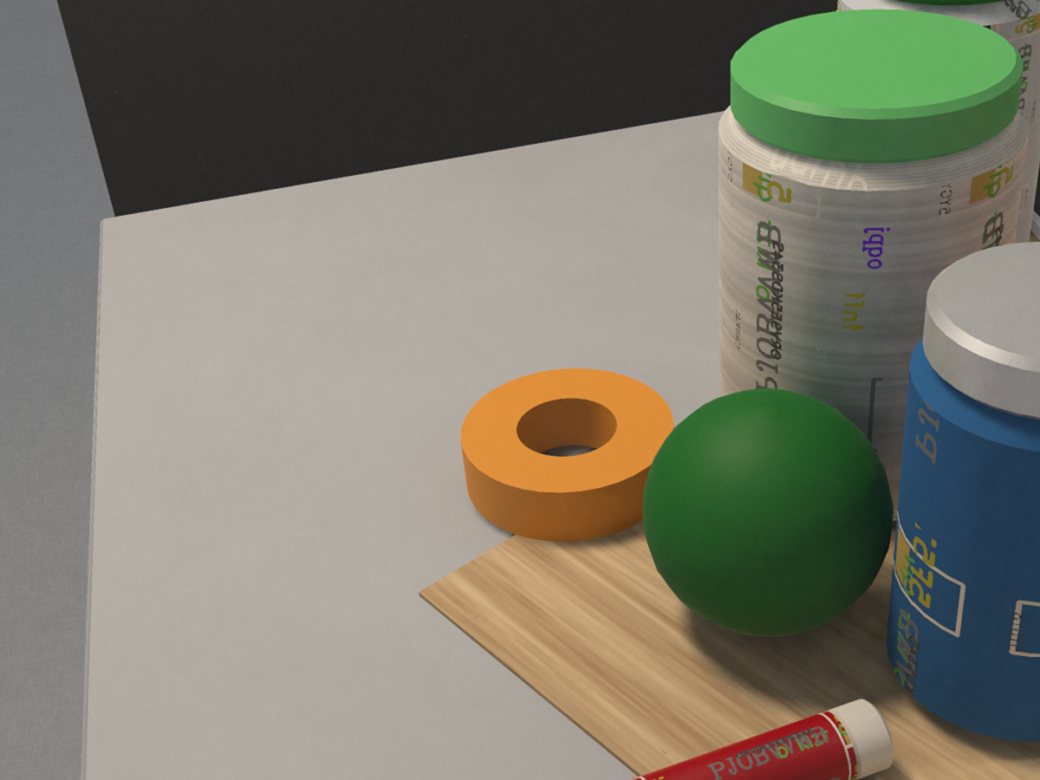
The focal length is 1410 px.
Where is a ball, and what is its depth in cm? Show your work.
Position in the image: (767, 512)
Edge pixels: (768, 388), (768, 636)
Span in pixels = 636 - 388 = 248 px
True span ~ 6.5 cm
Distance = focal length * true span / span in pixels = 1410 * 6.5 / 248 = 37.0 cm
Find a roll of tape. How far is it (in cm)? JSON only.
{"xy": [563, 484], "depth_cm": 42.3}
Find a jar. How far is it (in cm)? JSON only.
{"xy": [858, 200], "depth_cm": 36.1}
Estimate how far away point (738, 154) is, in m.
0.38
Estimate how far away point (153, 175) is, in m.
0.80
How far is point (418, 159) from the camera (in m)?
0.84
